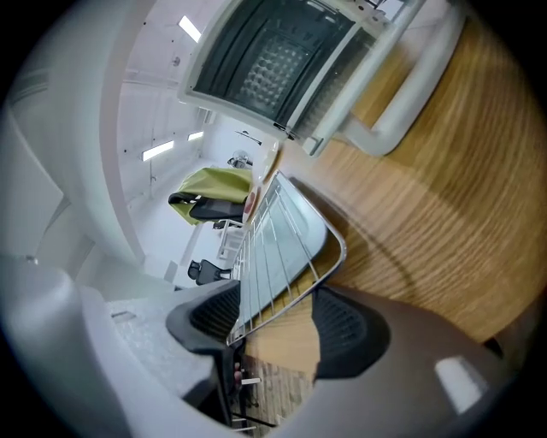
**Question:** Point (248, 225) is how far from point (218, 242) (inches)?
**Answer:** 121.4

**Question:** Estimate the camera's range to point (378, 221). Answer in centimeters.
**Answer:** 7.6

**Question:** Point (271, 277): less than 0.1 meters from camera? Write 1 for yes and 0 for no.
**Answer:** 0

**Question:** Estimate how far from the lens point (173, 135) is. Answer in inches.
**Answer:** 116.6

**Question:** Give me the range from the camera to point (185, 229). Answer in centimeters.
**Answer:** 282.1

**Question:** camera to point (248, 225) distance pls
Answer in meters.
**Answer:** 0.430

